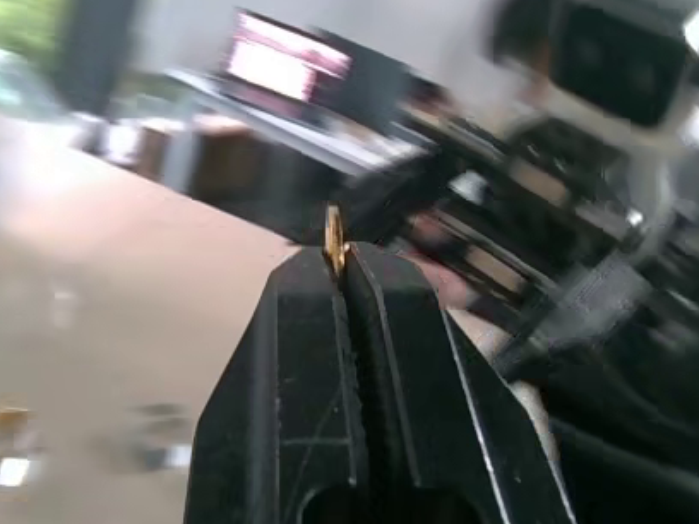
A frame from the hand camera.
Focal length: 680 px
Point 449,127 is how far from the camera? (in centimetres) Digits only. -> 22.5
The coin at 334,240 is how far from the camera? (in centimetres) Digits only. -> 9.5
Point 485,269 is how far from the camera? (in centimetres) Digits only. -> 22.4
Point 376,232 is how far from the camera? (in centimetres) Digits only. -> 21.6
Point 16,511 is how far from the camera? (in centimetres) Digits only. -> 27.6
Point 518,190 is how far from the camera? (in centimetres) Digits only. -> 22.7
